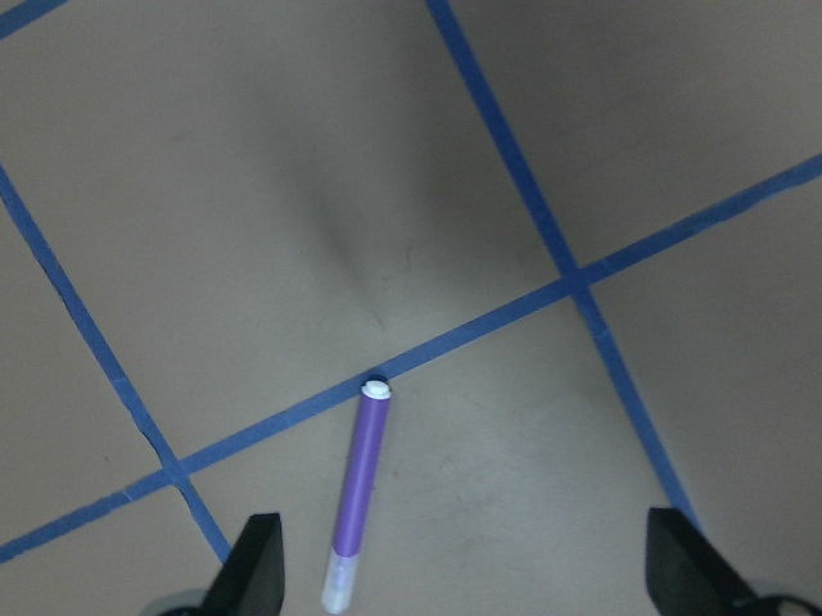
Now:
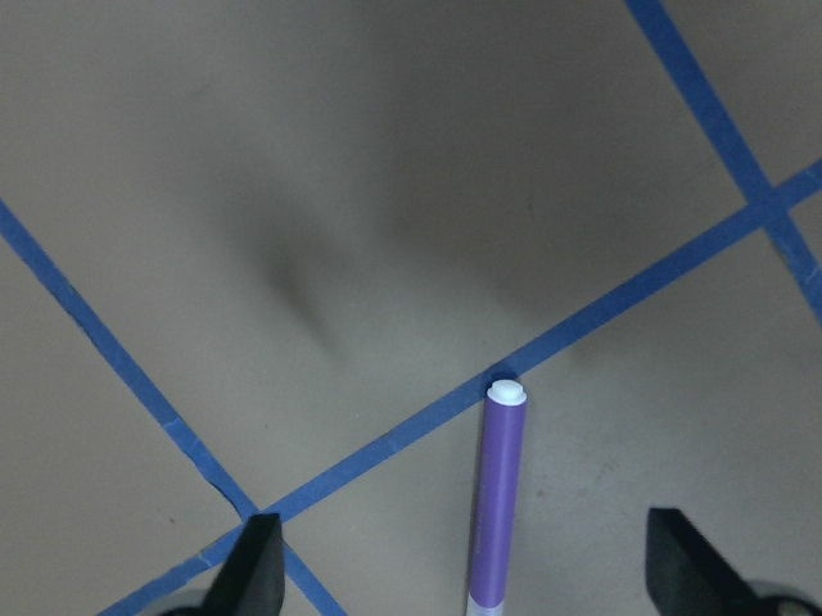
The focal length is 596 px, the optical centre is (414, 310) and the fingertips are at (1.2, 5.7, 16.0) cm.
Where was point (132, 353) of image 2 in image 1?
[97, 322]
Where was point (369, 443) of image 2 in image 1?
[269, 417]
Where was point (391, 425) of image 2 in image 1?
[288, 404]
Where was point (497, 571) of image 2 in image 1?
[354, 530]
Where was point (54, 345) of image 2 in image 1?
[36, 307]
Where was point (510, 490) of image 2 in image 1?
[370, 465]
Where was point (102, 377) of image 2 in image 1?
[69, 337]
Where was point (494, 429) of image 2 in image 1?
[363, 416]
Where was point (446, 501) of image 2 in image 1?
[323, 470]
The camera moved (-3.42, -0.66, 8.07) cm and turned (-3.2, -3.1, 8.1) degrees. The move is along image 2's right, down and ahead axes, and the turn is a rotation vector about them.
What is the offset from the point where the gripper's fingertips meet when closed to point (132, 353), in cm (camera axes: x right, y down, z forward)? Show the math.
Same point in image 1: (97, 322)
Lens distortion: small
Without the rotation = (97, 322) rotated by (3.2, 3.1, -8.1) degrees = (140, 330)
Shift in y = 330 - 353 = -23 px
Pixels from centre = 330 - 310 = 20 px
Depth = (focal length × move down - pixels from centre × move ahead) / shift = (596 × (-0.66) - 20 × 8.07) / (-23) = (-393.36 - 161.4) / (-23) = -554.76 / (-23) = 24.1 cm
Right of the camera = (x - centre x) × depth / focal length = (132 - 414) × 24.1 / 596 = -11.4 cm
Down from the camera = (y - centre y) × depth / focal length = (353 - 310) × 24.1 / 596 = 1.7 cm
From the fingertips = (right, down, depth) - fingertips = (-11.4, 1.7, 24.1) - (1.2, 5.7, 16.0) = (-12.6, -4.0, 8.1) cm
Would the fingertips close on that exact spot? no
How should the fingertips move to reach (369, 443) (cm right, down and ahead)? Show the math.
Same point in image 1: (269, 417)
Lens distortion: small
Without the rotation = (269, 417) rotated by (3.2, 3.1, -8.1) degrees = (318, 399)
Shift in x = 318 - 369 = -51 px
Pixels from centre = 318 - 414 = -96 px
Depth = (focal length × move right - pixels from centre × move ahead) / shift = (596 × (-3.42) - (-96) × 8.07) / (-51) = (-2038.32 - (-774.72)) / (-51) = -1263.6 / (-51) = 24.8 cm
Right of the camera = (x - centre x) × depth / focal length = (369 - 414) × 24.8 / 596 = -1.9 cm
Down from the camera = (y - centre y) × depth / focal length = (443 - 310) × 24.8 / 596 = 5.5 cm
From the fingertips = (right, down, depth) - fingertips = (-1.9, 5.5, 24.8) - (1.2, 5.7, 16.0) = (-3.1, -0.2, 8.8) cm
Would the fingertips close on that exact spot? no
